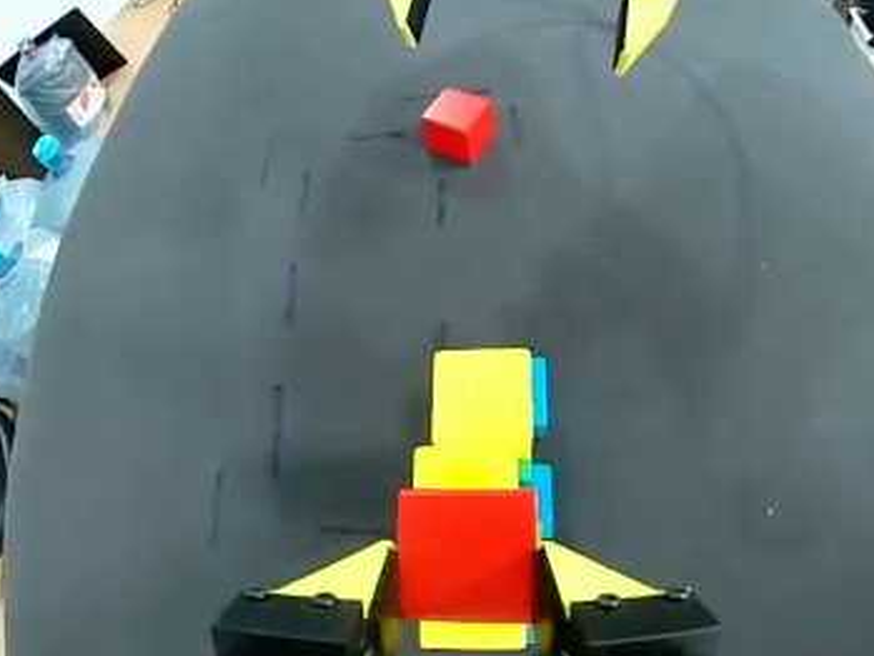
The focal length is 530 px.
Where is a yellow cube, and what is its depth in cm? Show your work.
Position in the image: (482, 411)
Opposite edges: (482, 349), (482, 449)
Size in pixels = 449 - 349 = 100 px
Physical size ≈ 3.1 cm
Distance = focal length × physical size / size in pixels = 530 × 3.1 / 100 = 16.4 cm
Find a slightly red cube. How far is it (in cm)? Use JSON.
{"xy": [459, 118], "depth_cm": 27.5}
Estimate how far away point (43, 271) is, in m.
0.818
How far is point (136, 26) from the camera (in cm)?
174.1
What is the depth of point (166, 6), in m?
1.768
